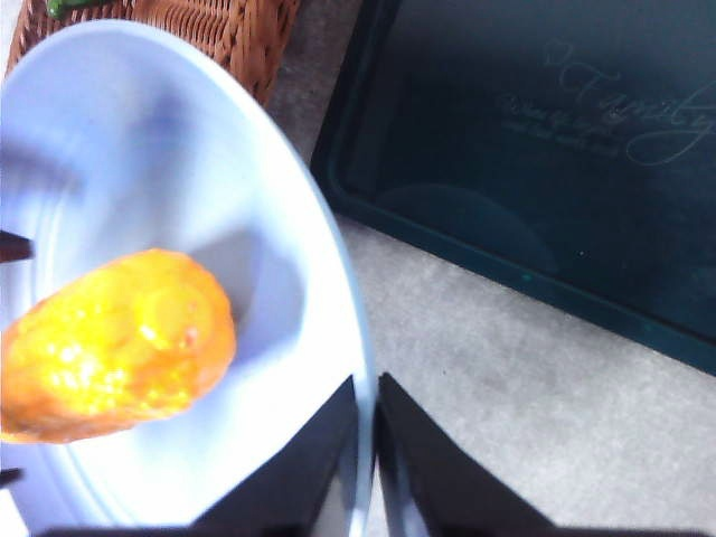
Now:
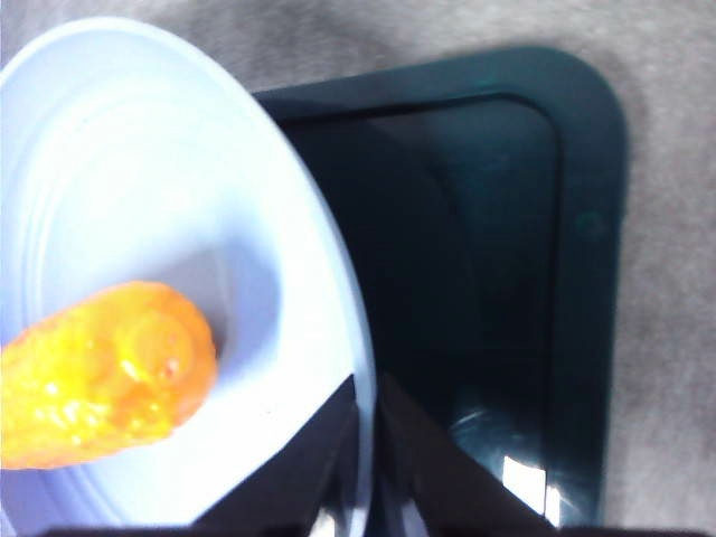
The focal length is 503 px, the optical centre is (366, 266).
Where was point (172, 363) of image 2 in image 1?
moved
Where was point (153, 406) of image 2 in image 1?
moved
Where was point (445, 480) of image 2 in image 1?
on the gripper
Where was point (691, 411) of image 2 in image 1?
out of view
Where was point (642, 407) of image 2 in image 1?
out of view
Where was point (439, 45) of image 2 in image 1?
out of view
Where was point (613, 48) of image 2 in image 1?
out of view
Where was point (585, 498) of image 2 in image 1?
out of view
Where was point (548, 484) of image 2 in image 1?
out of view
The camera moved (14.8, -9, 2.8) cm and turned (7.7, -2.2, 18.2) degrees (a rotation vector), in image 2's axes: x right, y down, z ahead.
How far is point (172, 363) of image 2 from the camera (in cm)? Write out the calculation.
In image 1: it moved, so can't triangulate
Estimated depth ≈ 11.8 cm
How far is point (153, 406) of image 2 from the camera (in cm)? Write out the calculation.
In image 1: it moved, so can't triangulate
Estimated depth ≈ 11.8 cm
